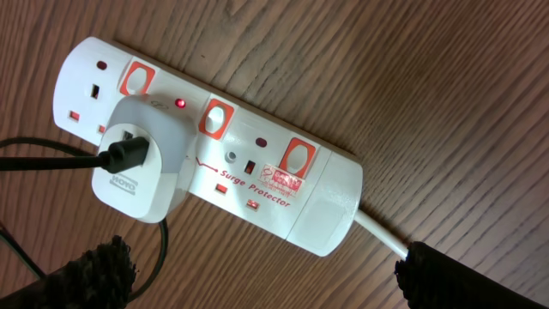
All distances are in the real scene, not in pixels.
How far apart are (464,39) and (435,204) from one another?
103 millimetres

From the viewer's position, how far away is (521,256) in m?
0.18

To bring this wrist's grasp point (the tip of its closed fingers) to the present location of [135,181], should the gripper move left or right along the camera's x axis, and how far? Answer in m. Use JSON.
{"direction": "left", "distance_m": 0.072}

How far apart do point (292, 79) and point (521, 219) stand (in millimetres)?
174

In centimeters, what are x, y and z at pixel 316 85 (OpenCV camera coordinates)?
(2.9, -4.3, 17.7)

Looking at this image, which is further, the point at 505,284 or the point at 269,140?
the point at 505,284

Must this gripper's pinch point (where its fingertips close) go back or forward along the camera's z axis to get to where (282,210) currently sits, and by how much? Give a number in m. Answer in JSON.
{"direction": "forward", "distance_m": 0.080}

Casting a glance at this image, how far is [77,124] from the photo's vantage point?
183 mm

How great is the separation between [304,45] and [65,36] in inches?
6.73

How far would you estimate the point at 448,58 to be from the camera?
6.35 inches

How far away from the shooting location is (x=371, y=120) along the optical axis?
0.581 feet

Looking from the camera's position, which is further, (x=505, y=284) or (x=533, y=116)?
(x=505, y=284)

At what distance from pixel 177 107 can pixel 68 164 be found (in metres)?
0.07

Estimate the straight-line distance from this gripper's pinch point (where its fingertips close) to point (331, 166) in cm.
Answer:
8.4

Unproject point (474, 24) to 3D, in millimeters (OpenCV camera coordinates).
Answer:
(114, -72, 155)

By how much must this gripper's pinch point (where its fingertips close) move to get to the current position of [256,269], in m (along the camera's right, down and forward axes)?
(-0.013, 0.058, 0.126)

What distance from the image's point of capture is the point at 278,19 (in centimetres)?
17.1

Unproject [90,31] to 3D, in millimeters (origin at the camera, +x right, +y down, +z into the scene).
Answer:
(-128, -86, 193)

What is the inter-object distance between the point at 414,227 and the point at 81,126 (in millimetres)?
235

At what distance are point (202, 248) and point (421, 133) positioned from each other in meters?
0.18

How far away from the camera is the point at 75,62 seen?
172mm

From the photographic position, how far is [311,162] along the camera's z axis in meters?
0.17

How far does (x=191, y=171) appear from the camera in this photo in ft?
0.57

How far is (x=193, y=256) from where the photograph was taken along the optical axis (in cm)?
22.8
